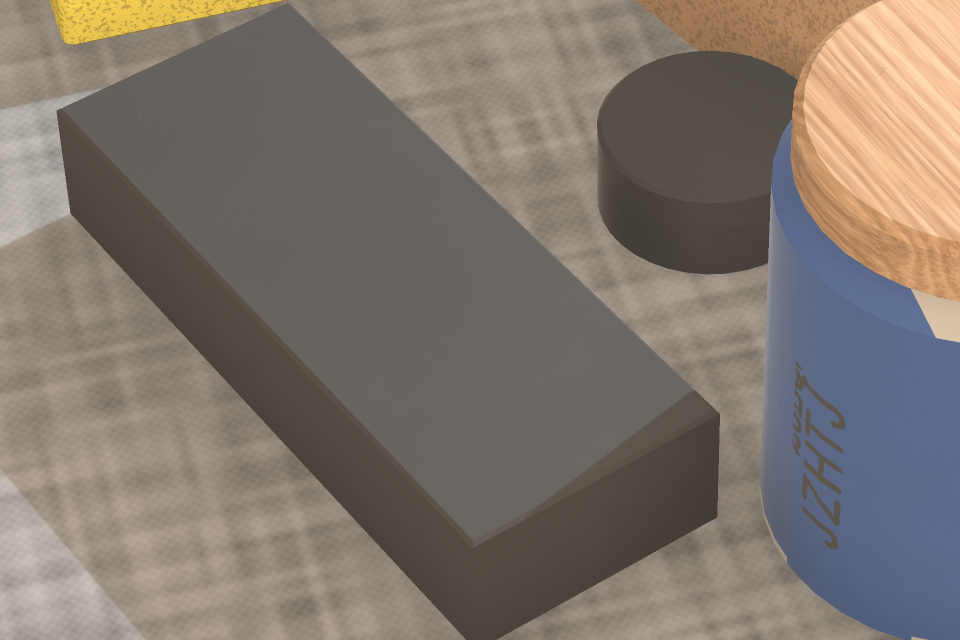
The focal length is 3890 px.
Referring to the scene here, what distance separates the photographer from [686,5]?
912 mm

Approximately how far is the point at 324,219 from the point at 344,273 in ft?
0.057

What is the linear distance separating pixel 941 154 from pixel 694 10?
19.4 cm

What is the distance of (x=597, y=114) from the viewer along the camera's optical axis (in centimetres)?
90.2

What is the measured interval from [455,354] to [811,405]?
0.276 feet

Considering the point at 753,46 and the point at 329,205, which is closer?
the point at 329,205

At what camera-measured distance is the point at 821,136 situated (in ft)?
2.390

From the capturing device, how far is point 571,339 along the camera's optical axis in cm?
80.4

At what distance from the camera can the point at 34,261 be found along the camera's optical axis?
872mm

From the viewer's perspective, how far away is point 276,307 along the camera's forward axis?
813mm

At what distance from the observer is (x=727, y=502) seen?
0.816 meters

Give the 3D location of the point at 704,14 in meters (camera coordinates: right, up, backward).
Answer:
(0.052, 0.071, -0.907)

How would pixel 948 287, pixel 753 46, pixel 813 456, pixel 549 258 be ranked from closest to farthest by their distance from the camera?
pixel 948 287, pixel 813 456, pixel 549 258, pixel 753 46

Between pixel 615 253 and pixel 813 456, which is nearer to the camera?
pixel 813 456

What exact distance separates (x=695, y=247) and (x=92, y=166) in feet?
0.439

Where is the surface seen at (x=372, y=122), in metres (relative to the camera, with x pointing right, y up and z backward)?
(-0.024, 0.043, -0.853)

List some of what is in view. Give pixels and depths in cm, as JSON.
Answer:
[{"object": "block", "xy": [391, 322], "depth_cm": 80.9}]

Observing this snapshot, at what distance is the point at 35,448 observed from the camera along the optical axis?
83.2 centimetres
